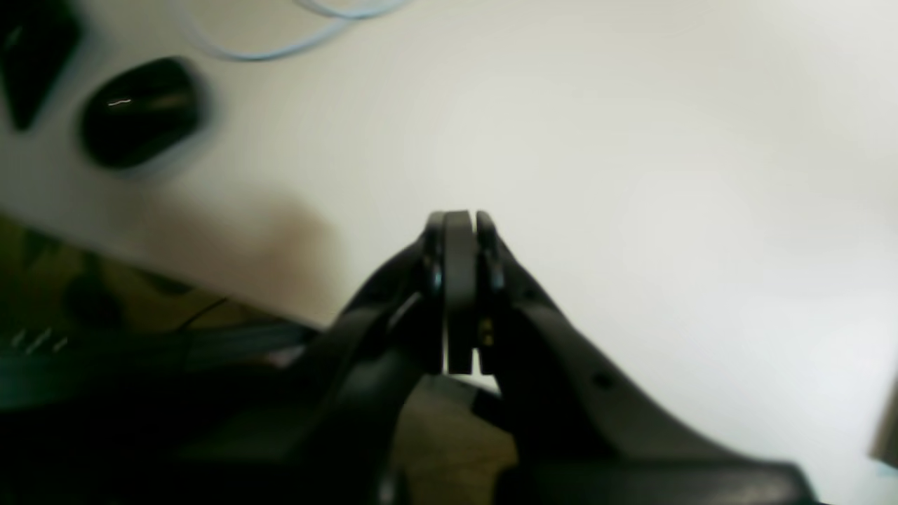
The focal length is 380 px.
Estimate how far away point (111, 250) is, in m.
0.307
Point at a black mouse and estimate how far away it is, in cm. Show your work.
Location: (139, 111)
Endpoints: (116, 76), (162, 151)
Size in pixels = √((162 − 116)² + (151 − 76)²) = 88 px
True size ≈ 6.5 cm
Distance = focal length × true size / size in pixels = 380 × 6.5 / 88 = 28.1 cm
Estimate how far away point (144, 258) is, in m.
0.299
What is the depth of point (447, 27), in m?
0.259
